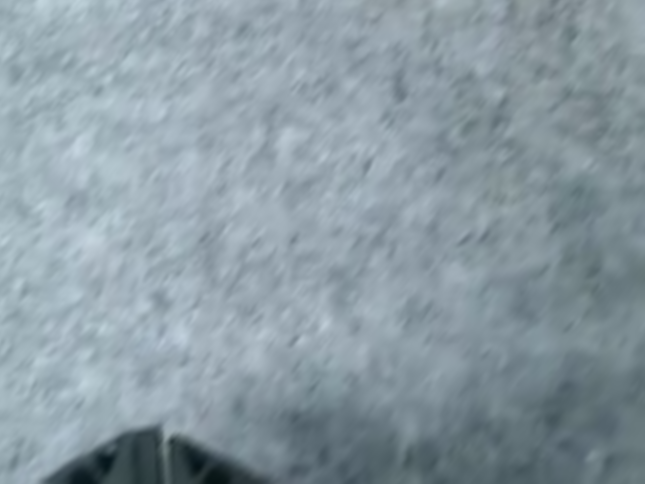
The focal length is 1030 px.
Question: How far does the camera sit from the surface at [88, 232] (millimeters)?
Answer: approximately 186 millimeters

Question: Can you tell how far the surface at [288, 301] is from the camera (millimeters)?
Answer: approximately 180 millimeters

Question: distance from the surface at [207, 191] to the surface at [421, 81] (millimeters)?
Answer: approximately 46 millimeters

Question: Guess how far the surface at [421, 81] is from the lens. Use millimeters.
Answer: approximately 199 millimeters

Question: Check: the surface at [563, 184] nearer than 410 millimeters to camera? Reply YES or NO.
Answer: YES

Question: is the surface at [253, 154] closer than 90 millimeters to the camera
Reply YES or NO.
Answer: NO

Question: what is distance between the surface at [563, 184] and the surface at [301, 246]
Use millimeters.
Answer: approximately 47 millimeters

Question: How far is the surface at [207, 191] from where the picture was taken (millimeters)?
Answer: approximately 190 millimeters

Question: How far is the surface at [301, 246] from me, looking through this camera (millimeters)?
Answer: approximately 184 millimeters

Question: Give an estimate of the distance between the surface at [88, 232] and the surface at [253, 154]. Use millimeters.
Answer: approximately 34 millimeters

